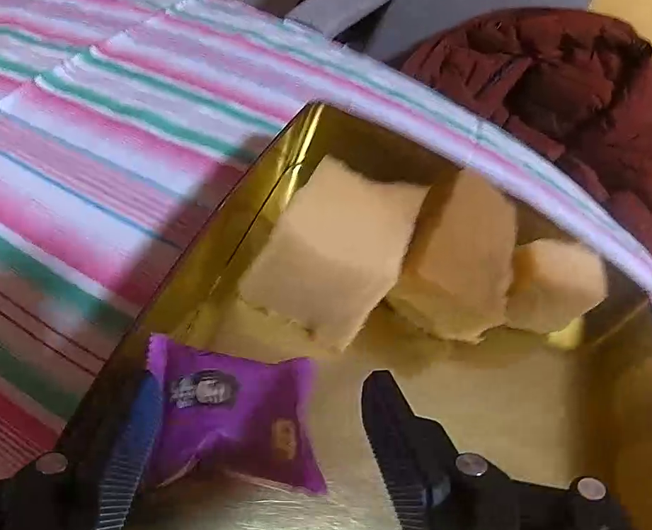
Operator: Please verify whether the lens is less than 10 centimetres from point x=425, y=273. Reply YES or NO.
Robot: NO.
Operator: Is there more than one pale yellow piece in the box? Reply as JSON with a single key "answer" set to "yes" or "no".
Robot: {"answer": "yes"}
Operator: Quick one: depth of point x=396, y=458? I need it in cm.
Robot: 8.9 centimetres.
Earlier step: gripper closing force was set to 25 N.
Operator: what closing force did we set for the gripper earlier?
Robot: The gripper closing force was set to 25 N.
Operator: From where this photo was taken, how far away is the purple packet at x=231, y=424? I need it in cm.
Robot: 12.6 centimetres.
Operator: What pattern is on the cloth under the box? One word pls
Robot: Striped
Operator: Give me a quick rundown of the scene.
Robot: A shiny gold box sits on a colourful cloth, holding three pale yellow chunks and a small purple wrapped packet. Two black gripper fingers reach in from the bottom of the view, on either side of the packet. A dark red puffy piece of fabric, like a jacket, is in the background at top right.
